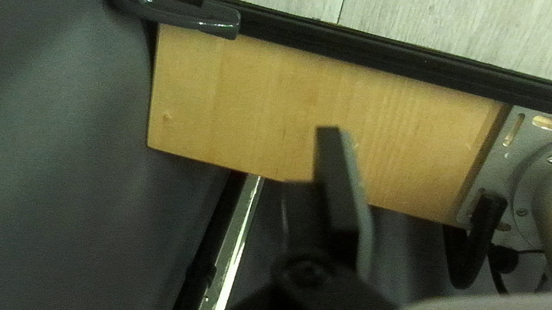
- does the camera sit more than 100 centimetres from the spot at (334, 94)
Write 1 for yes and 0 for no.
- 0
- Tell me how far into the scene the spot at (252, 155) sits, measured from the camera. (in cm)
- Approx. 58.0 centimetres.
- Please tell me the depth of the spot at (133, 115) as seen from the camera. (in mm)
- Approx. 546 millimetres.
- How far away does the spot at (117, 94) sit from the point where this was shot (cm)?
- Approx. 51.3 centimetres.
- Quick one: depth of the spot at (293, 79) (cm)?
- Approx. 53.5 centimetres.
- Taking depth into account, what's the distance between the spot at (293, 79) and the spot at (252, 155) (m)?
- Approx. 0.086 metres.
